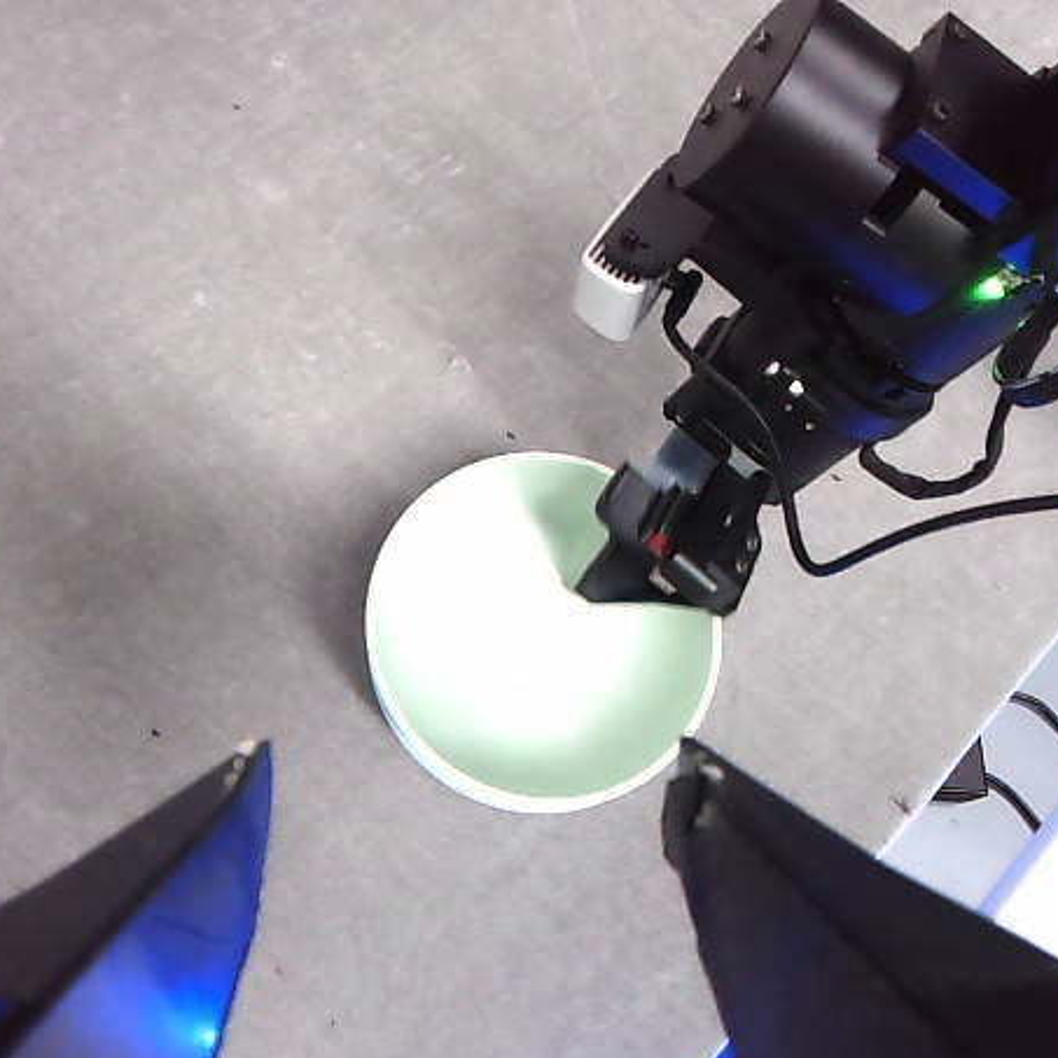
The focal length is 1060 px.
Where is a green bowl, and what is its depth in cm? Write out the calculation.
Position in the image: (540, 699)
Endpoints: (422, 494), (637, 785)
Size in the image = sqrt((637 - 422)^2 + (785 - 494)^2) = 362 px
Physical size: about 14.9 cm
Distance from the camera = focal length * physical size / size in the image = 1060 * 14.9 / 362 = 43.6 cm
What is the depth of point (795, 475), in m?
0.373
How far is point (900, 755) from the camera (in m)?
0.487
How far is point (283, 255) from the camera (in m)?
0.550
